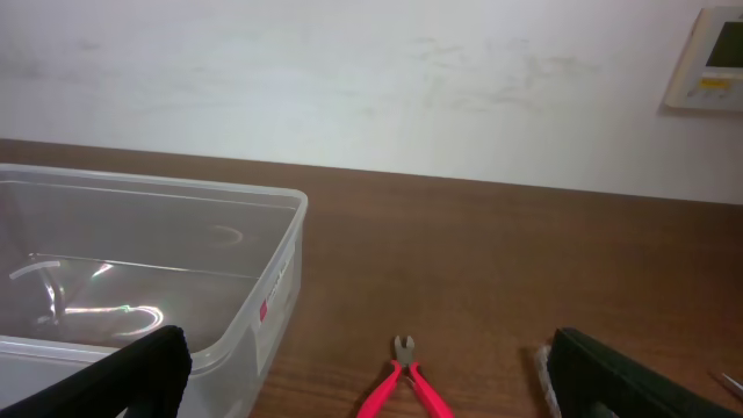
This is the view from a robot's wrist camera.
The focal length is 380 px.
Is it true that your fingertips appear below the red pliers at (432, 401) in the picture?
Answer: no
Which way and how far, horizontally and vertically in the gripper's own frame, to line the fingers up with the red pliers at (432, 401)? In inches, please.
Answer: right 1.7 in and down 6.1 in
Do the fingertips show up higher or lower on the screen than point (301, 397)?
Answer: higher
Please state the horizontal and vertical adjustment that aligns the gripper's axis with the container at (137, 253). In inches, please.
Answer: left 9.3 in and down 5.1 in
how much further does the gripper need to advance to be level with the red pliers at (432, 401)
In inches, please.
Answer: 4.2 in
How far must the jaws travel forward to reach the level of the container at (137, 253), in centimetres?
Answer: 25.4 cm
